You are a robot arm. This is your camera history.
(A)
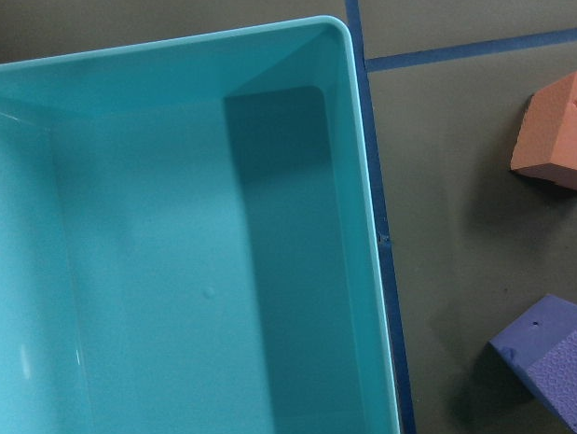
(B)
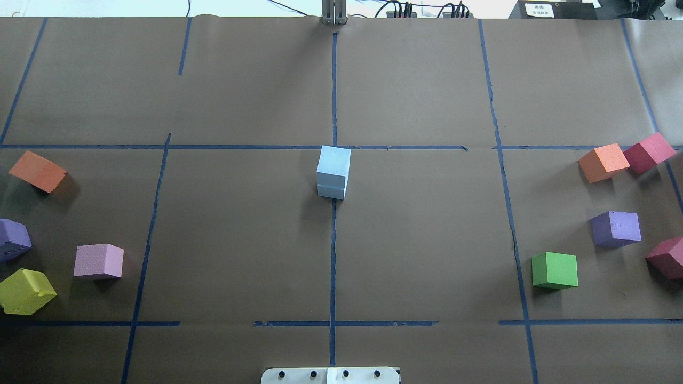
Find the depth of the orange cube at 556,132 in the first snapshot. roughly 281 millimetres
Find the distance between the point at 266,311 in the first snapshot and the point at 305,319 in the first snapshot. roughly 32 millimetres
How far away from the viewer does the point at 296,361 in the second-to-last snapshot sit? roughly 347 millimetres
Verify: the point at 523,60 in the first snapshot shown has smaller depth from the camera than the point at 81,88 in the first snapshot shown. no
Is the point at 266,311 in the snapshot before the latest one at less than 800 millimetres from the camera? yes
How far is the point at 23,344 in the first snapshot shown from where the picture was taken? roughly 306 millimetres
